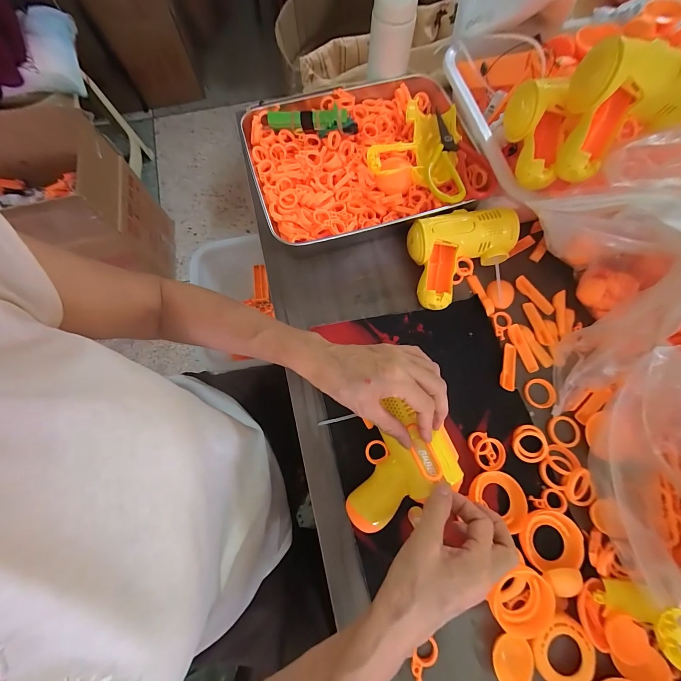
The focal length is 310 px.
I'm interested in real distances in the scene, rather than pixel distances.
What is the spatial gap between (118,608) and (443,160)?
1.789ft

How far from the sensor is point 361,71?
54.6 cm

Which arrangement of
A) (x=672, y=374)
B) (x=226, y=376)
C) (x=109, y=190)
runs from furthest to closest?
(x=109, y=190) > (x=226, y=376) > (x=672, y=374)

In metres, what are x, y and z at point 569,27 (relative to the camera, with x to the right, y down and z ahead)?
(0.339, -0.463, 0.460)

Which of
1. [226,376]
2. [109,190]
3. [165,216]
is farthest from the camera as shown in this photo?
[165,216]

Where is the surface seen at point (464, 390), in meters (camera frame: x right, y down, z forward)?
(0.152, 0.061, 0.380)

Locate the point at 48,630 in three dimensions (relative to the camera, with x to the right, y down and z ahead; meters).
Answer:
(-0.133, 0.132, 0.142)

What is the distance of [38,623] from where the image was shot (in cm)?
13.9

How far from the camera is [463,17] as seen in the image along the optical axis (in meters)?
0.452

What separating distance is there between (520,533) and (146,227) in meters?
1.276

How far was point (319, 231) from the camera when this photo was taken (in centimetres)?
40.5

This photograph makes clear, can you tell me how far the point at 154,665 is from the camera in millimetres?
178

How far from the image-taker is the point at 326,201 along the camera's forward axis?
16.54 inches

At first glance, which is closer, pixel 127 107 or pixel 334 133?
pixel 334 133

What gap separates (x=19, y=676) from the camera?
13.2 cm

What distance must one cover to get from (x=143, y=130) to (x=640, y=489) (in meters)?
2.103

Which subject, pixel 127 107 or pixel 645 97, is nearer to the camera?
pixel 645 97

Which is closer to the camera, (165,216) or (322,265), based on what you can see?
(322,265)

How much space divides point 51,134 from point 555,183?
4.427 ft

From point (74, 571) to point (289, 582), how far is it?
0.397 metres

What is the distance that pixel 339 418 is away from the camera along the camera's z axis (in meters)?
0.352

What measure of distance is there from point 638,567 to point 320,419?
349mm

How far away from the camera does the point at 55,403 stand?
17.1 cm
